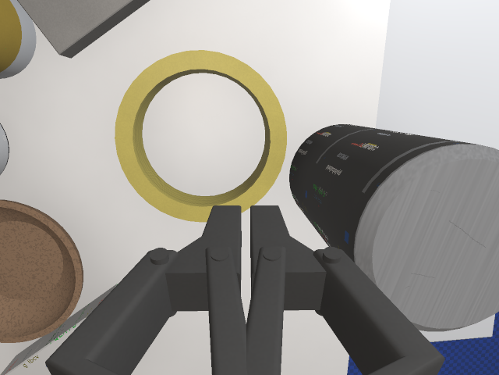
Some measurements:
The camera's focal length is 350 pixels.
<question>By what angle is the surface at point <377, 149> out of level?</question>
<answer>90°</answer>
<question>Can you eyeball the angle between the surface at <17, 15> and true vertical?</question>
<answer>1°</answer>
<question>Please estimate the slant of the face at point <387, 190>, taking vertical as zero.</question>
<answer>45°</answer>
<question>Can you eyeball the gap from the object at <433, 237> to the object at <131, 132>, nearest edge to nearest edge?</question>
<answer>0.01 metres</answer>
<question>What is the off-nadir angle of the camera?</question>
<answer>14°</answer>
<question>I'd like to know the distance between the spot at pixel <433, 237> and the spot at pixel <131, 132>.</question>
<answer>0.15 metres</answer>
